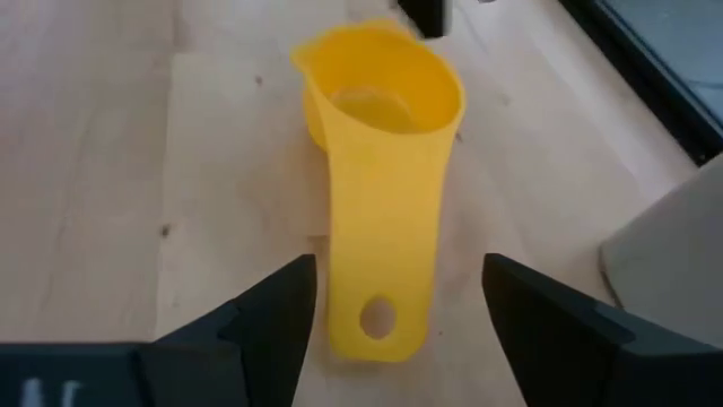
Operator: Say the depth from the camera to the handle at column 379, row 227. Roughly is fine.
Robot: Approx. 109 mm.
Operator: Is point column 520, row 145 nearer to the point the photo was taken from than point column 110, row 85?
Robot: No.
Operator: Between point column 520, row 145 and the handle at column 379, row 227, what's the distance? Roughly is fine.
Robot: Approx. 120 mm.
